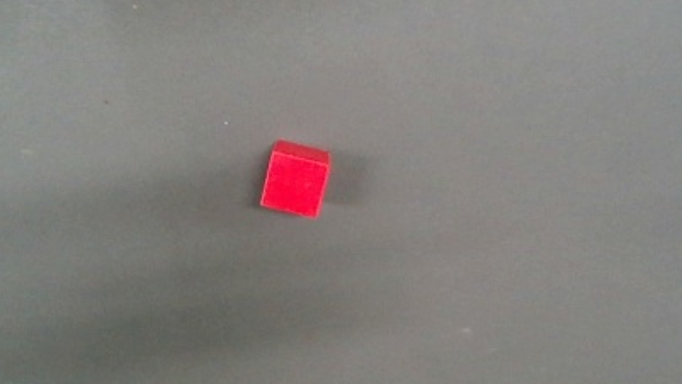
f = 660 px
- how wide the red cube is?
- 36 millimetres.
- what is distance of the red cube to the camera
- 395 millimetres.
